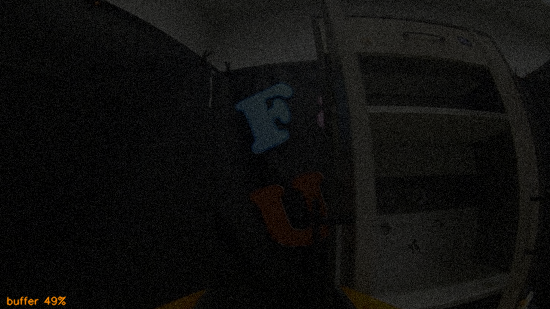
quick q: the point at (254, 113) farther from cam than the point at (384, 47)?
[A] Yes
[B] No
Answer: A
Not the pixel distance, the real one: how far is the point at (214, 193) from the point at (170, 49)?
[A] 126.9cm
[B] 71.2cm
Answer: B
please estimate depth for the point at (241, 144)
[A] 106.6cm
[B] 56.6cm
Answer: A
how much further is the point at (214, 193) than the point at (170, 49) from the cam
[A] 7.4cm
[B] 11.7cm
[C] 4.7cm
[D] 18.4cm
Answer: D
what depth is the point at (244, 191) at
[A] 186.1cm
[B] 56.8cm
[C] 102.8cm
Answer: C
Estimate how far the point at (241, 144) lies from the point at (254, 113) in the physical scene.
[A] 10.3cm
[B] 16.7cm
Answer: B
